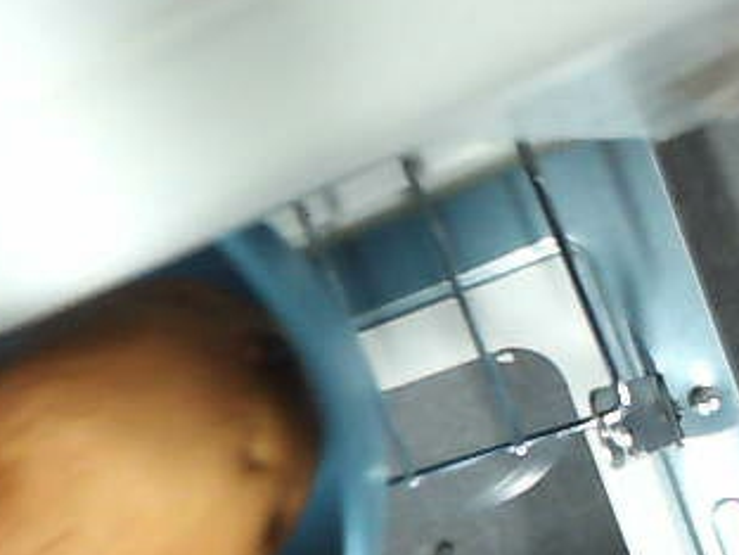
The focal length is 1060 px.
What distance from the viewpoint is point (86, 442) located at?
145mm

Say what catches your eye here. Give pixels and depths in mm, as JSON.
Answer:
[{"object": "orange-brown potato", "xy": [72, 530], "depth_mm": 145}, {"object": "bowl", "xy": [349, 504], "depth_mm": 153}]

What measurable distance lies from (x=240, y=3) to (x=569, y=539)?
0.780 feet

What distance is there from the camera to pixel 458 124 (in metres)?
0.065

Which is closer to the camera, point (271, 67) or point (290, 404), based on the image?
point (271, 67)

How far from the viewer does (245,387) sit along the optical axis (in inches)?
6.03

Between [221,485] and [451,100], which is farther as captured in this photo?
[221,485]

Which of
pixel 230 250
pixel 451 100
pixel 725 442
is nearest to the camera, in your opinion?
pixel 451 100

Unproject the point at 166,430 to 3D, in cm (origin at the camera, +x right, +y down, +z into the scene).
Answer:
(-2.8, 2.1, 14.7)

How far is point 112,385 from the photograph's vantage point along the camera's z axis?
0.485 ft

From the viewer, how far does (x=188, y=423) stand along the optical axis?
148mm

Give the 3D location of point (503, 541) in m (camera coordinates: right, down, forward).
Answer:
(0.036, 0.071, 0.283)

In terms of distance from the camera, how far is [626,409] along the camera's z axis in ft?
0.767

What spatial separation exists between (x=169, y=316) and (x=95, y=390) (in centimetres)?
1.6

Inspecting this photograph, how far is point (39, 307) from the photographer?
0.074m

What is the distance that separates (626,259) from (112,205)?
0.570ft

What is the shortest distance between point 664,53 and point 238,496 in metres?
0.097

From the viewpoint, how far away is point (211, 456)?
0.148m
